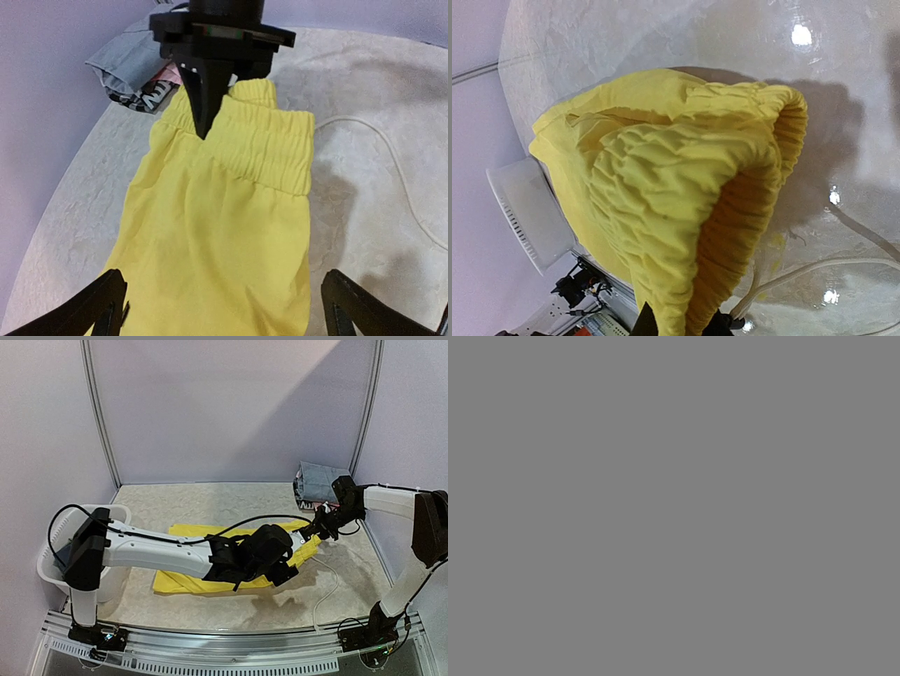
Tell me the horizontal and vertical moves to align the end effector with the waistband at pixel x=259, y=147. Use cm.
Right 2.2 cm, up 3.6 cm.
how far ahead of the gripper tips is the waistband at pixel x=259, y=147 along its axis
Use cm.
Approximately 7.3 cm.
